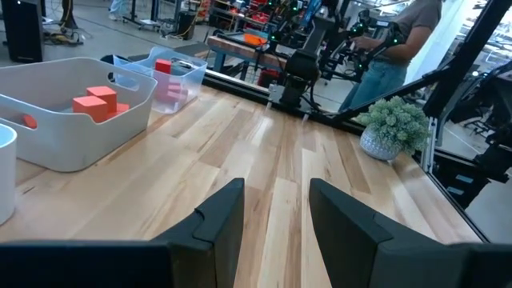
Right now, the red block @ column 90, row 105 is 13 inches from the gripper tips.
